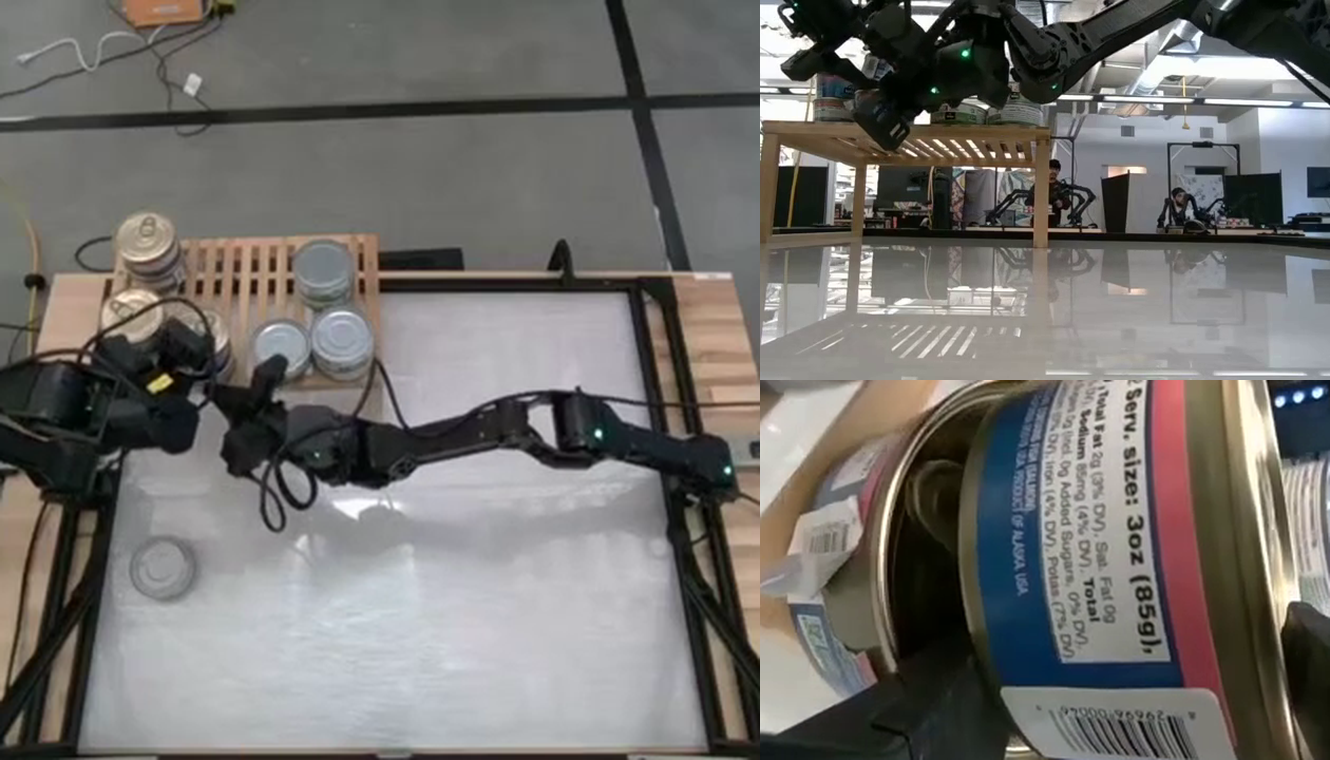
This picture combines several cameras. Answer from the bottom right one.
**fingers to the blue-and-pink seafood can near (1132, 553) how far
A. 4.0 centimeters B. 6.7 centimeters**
A

